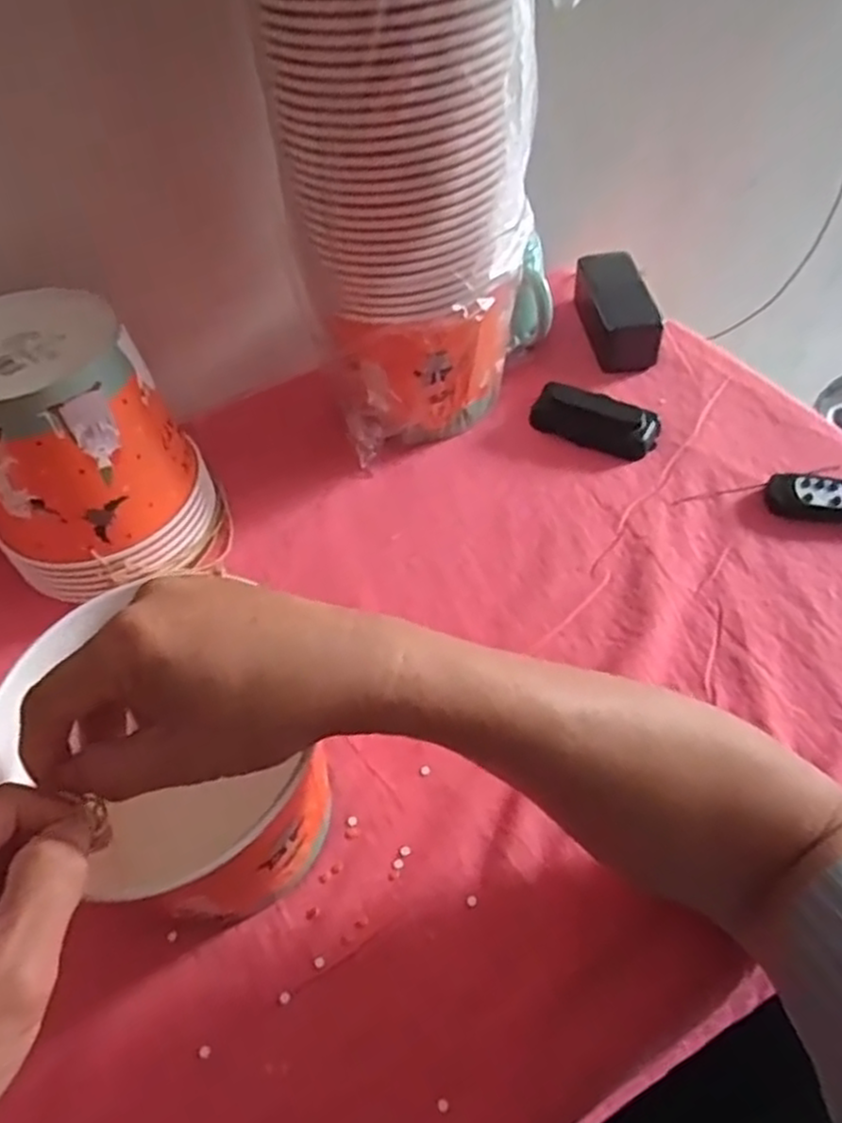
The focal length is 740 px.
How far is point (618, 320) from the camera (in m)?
0.698
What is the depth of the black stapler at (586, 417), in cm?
63.7
